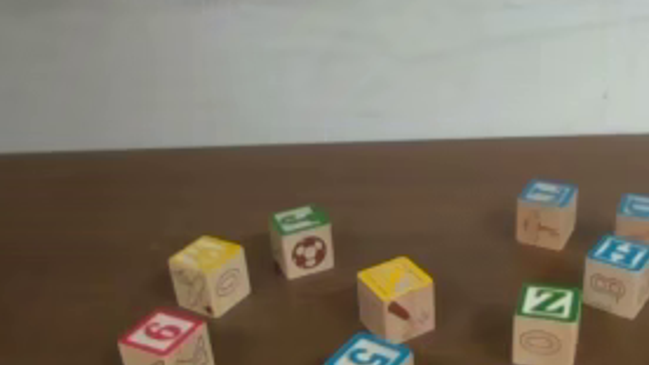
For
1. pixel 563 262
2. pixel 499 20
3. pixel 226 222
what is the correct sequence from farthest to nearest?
pixel 499 20 → pixel 226 222 → pixel 563 262

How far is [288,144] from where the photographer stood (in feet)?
2.10

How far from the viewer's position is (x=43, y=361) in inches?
16.14

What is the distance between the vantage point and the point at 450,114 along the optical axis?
0.61m

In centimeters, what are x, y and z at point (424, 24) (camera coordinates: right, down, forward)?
(7.7, -11.9, 58.4)

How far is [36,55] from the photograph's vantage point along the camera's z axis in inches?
25.04

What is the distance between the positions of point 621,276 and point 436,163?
0.736 ft

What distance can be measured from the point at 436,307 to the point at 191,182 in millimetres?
246

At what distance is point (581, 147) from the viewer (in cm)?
58.6

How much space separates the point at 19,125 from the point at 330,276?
13.45 inches

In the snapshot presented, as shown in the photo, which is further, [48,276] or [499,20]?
[499,20]

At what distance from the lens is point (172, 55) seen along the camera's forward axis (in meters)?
0.62

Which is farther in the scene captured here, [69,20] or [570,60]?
[69,20]

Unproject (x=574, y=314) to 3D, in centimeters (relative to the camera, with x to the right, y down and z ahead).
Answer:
(11.8, 6.2, 34.6)

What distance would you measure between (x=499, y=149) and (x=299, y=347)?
27.3 cm

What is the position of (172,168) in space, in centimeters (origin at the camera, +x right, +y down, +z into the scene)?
(-11.5, -1.0, 61.7)

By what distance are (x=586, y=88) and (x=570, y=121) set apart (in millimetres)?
30

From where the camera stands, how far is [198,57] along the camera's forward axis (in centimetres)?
61.9

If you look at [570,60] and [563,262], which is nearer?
[563,262]

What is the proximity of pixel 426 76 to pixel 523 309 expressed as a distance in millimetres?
287

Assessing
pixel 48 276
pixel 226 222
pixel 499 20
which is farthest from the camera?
pixel 499 20

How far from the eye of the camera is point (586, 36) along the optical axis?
0.57 metres

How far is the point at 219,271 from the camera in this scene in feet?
1.39
